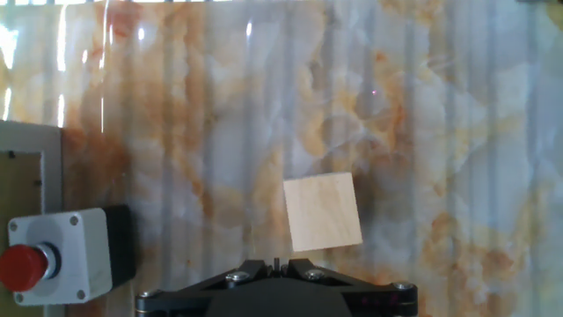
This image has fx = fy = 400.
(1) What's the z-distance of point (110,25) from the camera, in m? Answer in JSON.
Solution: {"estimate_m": 0.398}
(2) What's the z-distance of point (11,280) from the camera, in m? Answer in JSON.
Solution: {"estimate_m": 0.292}
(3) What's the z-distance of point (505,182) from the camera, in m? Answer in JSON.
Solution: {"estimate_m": 0.392}
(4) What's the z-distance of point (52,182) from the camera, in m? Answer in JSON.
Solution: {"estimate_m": 0.382}
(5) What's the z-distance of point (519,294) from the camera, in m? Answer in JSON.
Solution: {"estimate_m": 0.389}
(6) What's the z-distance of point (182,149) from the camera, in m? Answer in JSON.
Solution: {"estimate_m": 0.395}
